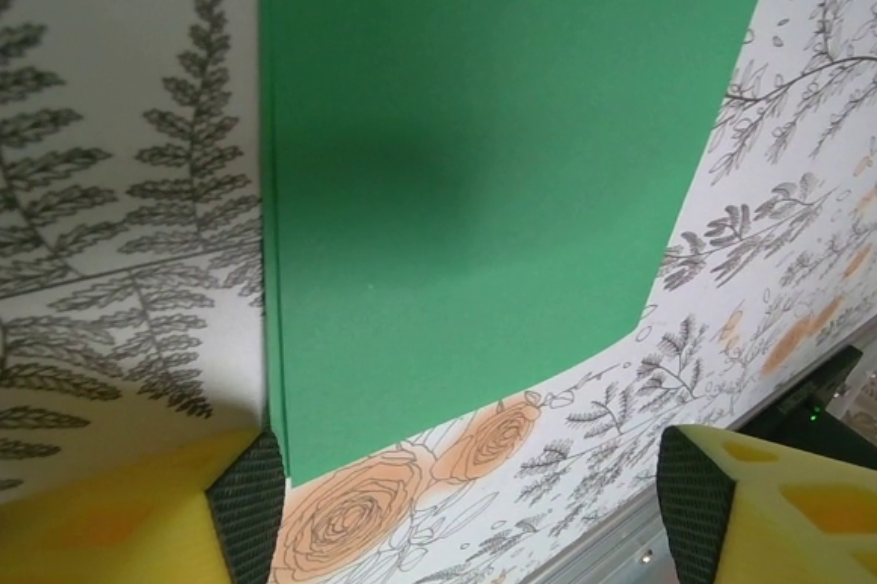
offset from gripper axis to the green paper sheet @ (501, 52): Right: 4 millimetres / up: 59 millimetres.
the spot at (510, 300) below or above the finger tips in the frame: Above.
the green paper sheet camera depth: 82 millimetres.
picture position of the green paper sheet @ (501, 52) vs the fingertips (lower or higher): Higher.
